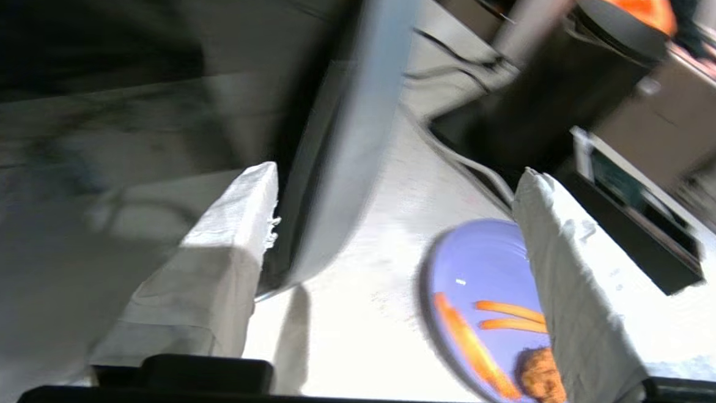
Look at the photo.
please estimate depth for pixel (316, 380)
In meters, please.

Approx. 0.286 meters

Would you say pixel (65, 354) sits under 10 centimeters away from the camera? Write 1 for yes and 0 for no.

0

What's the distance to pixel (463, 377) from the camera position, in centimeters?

Approx. 32.0 centimeters

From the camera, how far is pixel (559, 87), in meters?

Approx. 0.414 meters

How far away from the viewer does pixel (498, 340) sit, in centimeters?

Approx. 35.6 centimeters

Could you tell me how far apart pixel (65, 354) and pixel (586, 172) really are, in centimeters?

Approx. 47.6 centimeters

